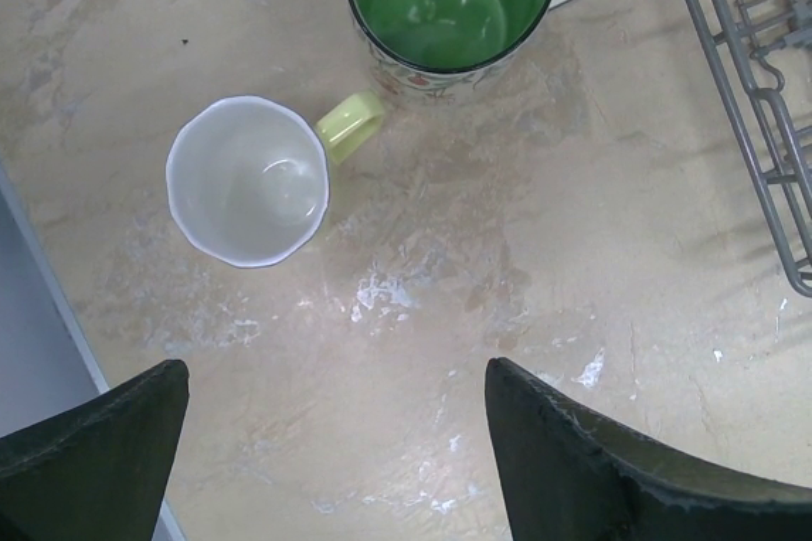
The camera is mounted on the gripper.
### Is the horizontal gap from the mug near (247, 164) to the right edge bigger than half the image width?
yes

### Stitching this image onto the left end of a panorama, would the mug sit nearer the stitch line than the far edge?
no

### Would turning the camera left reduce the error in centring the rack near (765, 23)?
no

